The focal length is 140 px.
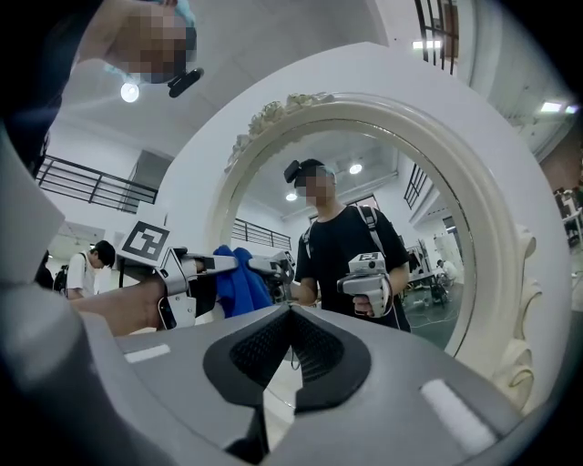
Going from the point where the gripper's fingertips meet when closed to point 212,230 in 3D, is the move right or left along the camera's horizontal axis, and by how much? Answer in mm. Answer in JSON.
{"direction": "left", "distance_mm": 190}

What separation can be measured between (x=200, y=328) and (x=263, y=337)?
0.04m

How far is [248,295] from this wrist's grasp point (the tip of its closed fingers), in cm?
14.6

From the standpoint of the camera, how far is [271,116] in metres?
0.25

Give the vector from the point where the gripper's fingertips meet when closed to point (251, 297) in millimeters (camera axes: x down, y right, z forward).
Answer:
(59, -64, 126)

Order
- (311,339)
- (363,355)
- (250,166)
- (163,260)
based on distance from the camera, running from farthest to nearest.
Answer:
(250,166) > (163,260) > (311,339) > (363,355)

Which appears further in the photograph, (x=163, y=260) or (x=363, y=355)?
(x=163, y=260)

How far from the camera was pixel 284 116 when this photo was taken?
24.2 cm

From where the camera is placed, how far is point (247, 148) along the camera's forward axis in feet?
0.96

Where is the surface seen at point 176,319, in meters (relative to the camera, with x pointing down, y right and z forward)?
(0.111, -0.151, 0.133)

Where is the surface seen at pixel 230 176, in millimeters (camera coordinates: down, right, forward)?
(-149, -153, 312)

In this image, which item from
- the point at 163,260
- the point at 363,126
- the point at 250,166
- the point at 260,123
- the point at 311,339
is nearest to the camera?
the point at 311,339

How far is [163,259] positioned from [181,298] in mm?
58

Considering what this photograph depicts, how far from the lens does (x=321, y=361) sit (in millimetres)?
66

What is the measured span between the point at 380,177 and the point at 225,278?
6518 millimetres

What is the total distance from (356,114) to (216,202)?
1.150 feet

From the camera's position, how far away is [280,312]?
0.09 meters

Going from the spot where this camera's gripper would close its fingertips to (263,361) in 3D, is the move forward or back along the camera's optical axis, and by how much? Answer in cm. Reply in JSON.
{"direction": "back", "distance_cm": 3.9}

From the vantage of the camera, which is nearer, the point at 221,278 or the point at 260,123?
the point at 221,278

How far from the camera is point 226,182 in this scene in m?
0.32

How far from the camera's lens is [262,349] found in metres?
0.07

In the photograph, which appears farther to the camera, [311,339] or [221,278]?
[221,278]

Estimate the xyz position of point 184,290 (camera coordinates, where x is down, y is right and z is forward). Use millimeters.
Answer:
(74, -143, 150)

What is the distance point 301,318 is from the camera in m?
0.09

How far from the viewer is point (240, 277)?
23.7cm

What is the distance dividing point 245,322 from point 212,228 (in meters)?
0.30
